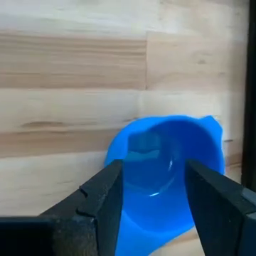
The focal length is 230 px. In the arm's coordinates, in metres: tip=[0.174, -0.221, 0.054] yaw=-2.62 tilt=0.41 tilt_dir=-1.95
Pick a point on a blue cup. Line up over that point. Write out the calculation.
Blue cup: pixel (166, 168)
Where the gripper would land: (118, 143)
Error right in the image ≈ 0.035 m
Error up in the image ≈ -0.020 m
Image right, in the arm's axes = (cos(yaw), sin(yaw)) = (cos(-2.62), sin(-2.62)) = (-0.867, -0.498)
Image up, in the arm's axes = (-sin(yaw), cos(yaw)) = (0.498, -0.867)
Move = error right × image right + error up × image up = 0.035 × (-0.867, -0.498) + (-0.020) × (0.498, -0.867) = (-0.040, 0.000) m
Target = tip + move = (0.174, -0.221) + (-0.040, 0.000) = (0.134, -0.221) m
Length of the move = √((-0.040)² + 0.000²) = 0.040 m
Lined up before moving (within 0.02 m)? 0.040 ≥ 0.02, so no
